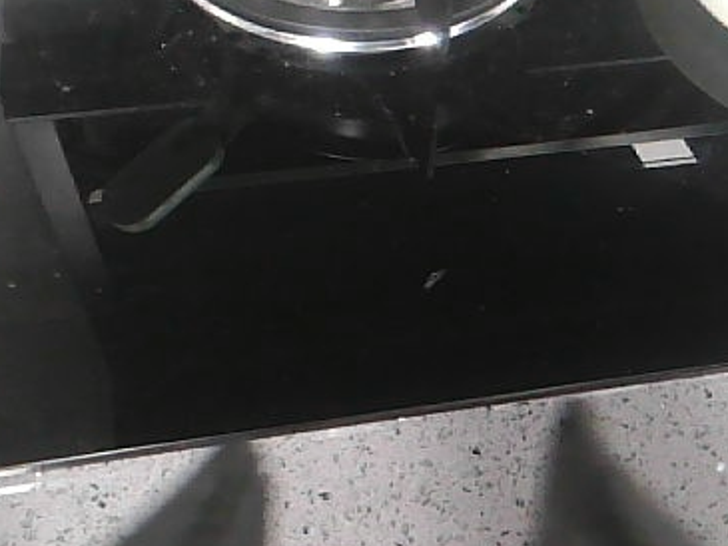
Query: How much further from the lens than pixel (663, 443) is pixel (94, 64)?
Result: 7.9 cm
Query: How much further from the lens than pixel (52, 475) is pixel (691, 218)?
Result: 5.1 cm
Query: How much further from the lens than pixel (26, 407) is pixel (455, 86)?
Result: 7.5 cm
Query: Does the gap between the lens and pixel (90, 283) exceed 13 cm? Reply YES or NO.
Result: YES
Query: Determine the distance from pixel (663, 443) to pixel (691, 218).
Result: 8.7 cm
